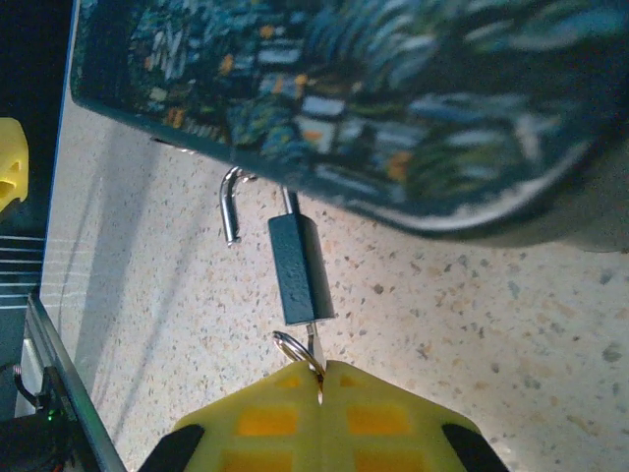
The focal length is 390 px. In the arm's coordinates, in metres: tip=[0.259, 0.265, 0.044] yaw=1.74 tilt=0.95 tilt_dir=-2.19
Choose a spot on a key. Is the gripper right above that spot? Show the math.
Key: at (313, 340)
Where the gripper would land: (404, 364)
Offset right in the picture ≈ 0.001 m
Offset up in the picture ≈ 0.010 m
Picture right, in the arm's axes = (cos(yaw), sin(yaw)) = (cos(1.74), sin(1.74)) = (-0.168, 0.986)
Picture up, in the arm's axes = (-sin(yaw), cos(yaw)) = (-0.986, -0.168)
Move = offset right * picture right + offset up * picture up = 0.001 * (-0.168, 0.986) + 0.010 * (-0.986, -0.168) = (-0.010, -0.001) m
New position = tip + move = (0.259, 0.265) + (-0.010, -0.001) = (0.249, 0.264) m
Length of the move = sqrt((-0.010)^2 + (-0.001)^2) = 0.010 m
Lined up (within 0.02 m)? 0.010 < 0.02, so yes
